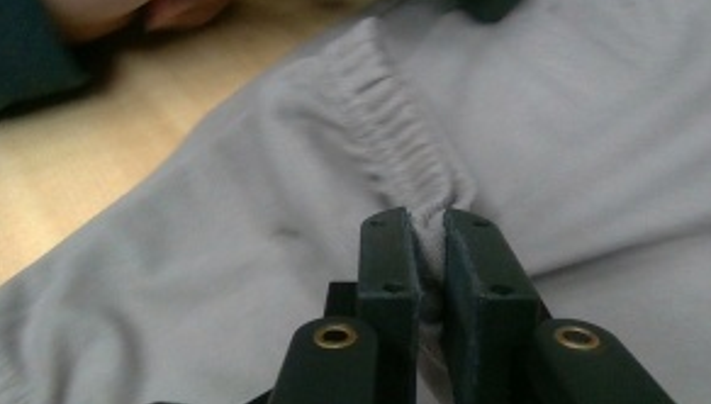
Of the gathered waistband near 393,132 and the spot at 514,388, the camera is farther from the gathered waistband near 393,132.
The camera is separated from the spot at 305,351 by 6.9 cm.
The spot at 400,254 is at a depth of 9.2 cm.
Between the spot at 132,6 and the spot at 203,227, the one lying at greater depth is the spot at 132,6.
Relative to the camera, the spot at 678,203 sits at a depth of 14.4 cm.
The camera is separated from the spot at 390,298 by 7.8 cm.
